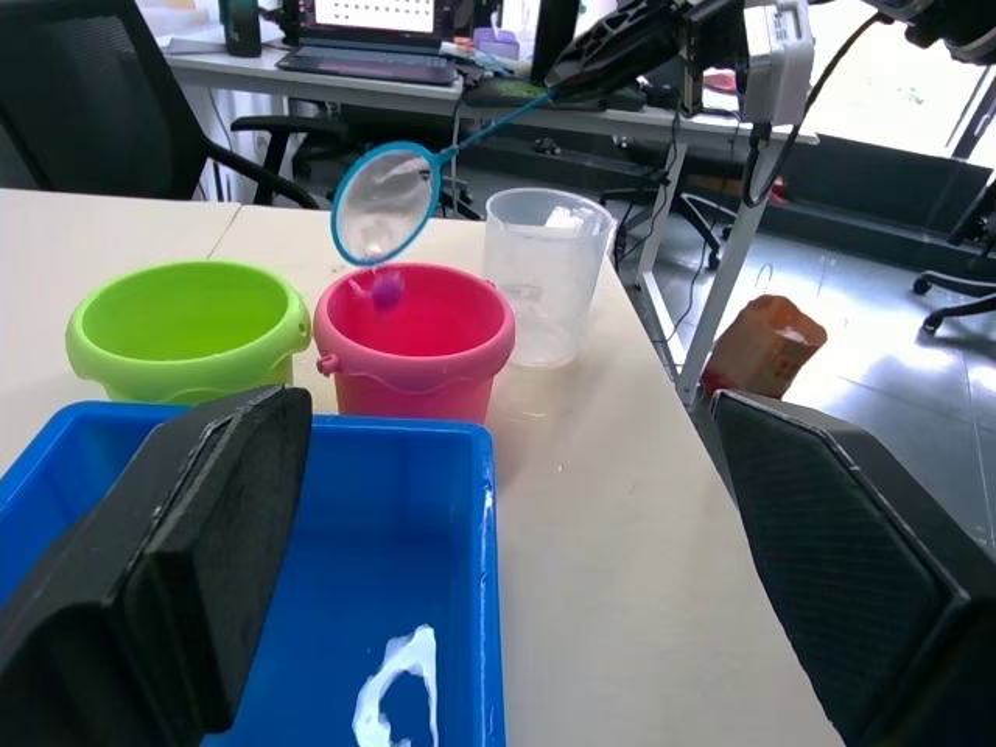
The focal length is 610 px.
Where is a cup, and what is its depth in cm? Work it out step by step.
Pixel: (545, 287)
Edges: (545, 366), (551, 190)
Size in pixels = √((551 − 545)² + (366 − 190)²) = 176 px
True size ≈ 13.0 cm
Distance = focal length × true size ÷ size in pixels = 610 × 13.0 ÷ 176 = 45.1 cm
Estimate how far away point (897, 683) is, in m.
0.062
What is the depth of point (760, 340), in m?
1.384
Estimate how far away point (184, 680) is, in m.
0.065
